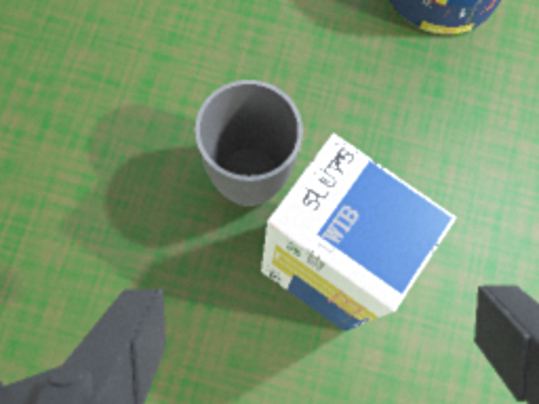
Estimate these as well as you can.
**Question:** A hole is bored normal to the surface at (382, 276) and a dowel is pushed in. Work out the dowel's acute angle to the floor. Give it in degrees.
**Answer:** 90 deg

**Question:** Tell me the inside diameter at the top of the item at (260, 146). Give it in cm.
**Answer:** 4.4 centimeters

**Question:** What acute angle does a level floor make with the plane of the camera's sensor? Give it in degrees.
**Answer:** 15 deg

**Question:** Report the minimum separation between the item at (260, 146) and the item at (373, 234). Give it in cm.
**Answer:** 1.3 centimeters

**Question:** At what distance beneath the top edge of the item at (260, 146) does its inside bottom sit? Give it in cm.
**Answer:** 6.8 centimeters

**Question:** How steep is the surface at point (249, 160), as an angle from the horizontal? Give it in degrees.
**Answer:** 2 deg

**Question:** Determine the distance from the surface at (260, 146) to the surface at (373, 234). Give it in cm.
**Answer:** 13.9 centimeters

